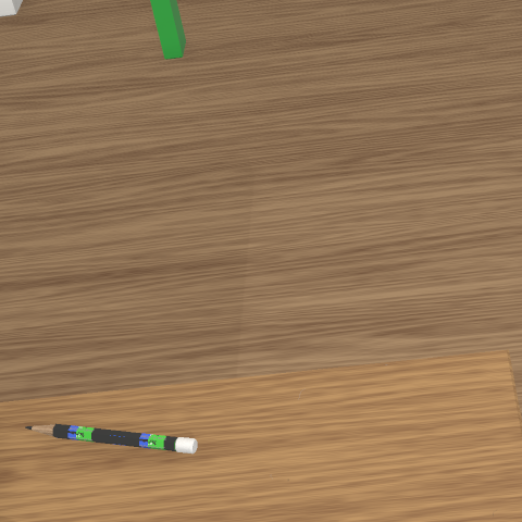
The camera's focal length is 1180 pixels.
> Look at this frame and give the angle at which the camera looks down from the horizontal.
Approx. 36°
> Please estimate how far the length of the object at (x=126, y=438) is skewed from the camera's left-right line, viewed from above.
Approx. 18°
